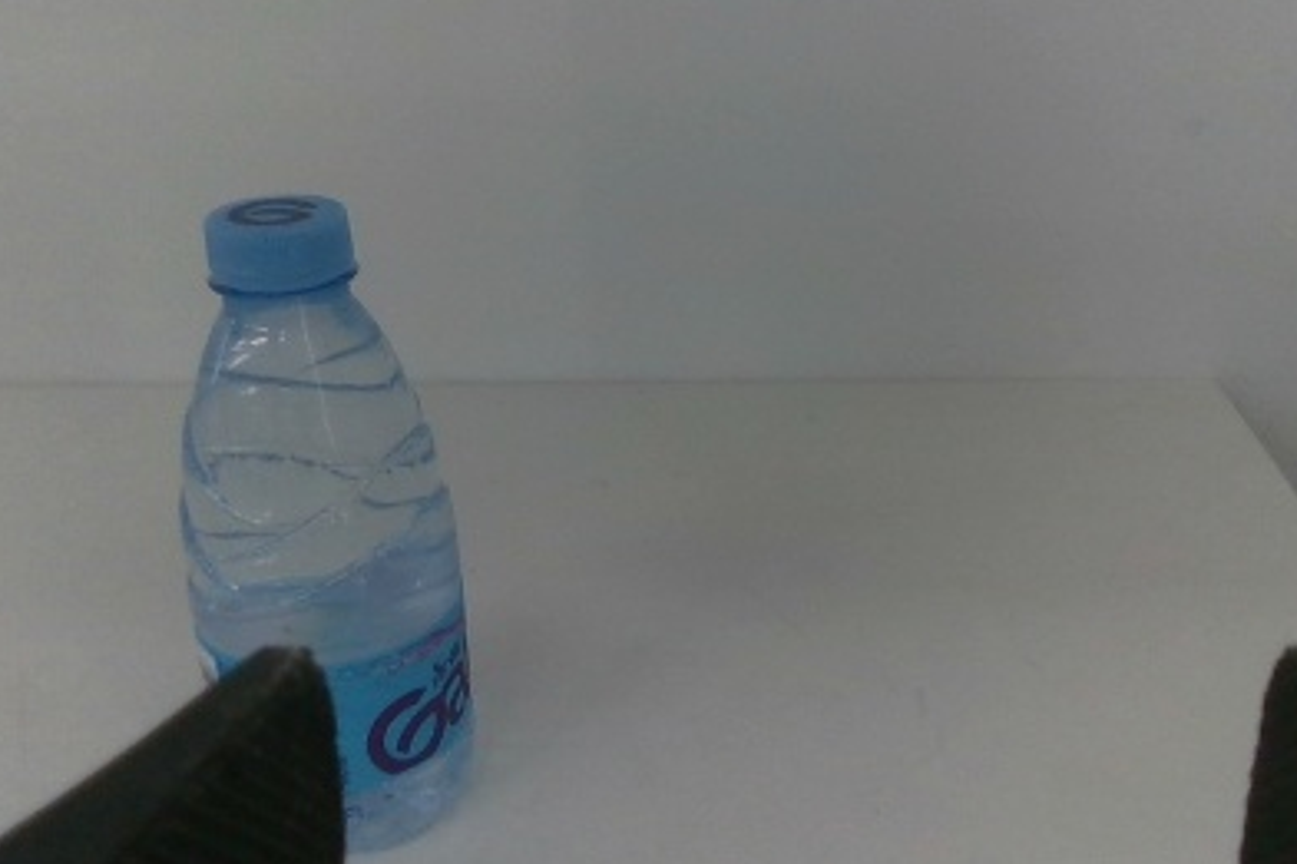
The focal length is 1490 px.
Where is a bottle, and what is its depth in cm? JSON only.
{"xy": [315, 508], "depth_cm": 34.3}
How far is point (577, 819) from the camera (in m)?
0.392
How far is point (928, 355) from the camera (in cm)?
64.4
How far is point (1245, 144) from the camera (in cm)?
60.4
